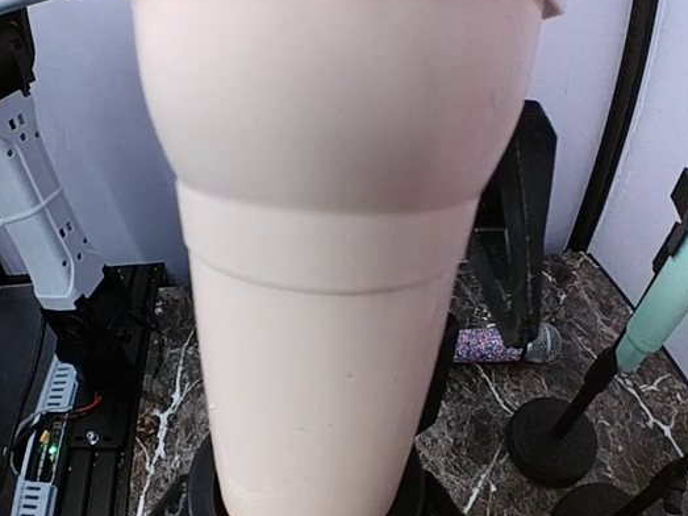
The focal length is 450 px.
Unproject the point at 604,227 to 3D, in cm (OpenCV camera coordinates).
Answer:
(46.3, -5.6, 71.0)

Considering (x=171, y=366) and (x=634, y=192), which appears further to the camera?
(x=634, y=192)

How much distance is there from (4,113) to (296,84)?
1.143 feet

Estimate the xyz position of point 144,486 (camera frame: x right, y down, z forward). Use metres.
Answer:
(-0.191, 0.224, 0.370)

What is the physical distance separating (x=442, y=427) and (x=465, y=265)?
0.965 feet

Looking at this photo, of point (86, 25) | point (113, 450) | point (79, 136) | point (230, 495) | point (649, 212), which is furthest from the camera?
point (649, 212)

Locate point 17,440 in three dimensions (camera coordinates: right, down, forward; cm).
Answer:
(-35.6, 20.2, 37.7)

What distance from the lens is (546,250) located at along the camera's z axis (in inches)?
30.48

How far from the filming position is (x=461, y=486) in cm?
39.7

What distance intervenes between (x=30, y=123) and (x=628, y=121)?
0.787 m

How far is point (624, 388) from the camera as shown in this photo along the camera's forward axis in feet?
1.609

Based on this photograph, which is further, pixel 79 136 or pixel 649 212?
pixel 649 212

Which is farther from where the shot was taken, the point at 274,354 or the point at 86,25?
the point at 86,25

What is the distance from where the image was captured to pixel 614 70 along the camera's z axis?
583 mm

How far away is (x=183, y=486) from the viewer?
0.082 m

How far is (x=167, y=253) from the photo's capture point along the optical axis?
63.7 centimetres

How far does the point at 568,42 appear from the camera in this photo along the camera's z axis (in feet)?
1.796

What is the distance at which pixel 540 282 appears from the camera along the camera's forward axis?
0.144 meters

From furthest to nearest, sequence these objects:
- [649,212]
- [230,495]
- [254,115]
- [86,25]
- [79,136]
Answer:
[649,212] → [79,136] → [86,25] → [230,495] → [254,115]

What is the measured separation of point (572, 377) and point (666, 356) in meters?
0.193

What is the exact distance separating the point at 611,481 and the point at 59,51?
804mm

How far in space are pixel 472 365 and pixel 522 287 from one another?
40.8 centimetres

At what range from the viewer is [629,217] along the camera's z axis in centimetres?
64.4
